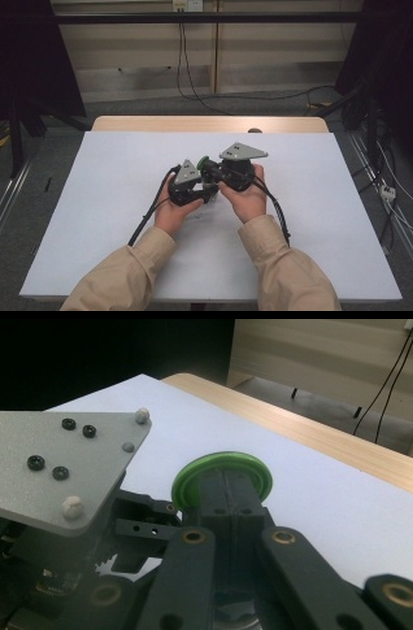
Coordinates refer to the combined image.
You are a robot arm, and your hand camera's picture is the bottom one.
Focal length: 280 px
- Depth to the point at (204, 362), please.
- Close to 1146 mm.
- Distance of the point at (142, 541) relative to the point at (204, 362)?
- Around 1122 mm, point to point.
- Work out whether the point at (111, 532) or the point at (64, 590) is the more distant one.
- the point at (111, 532)
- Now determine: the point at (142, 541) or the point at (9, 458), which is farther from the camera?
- The point at (142, 541) lies farther out.
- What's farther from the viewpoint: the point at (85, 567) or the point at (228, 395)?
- Probably the point at (228, 395).
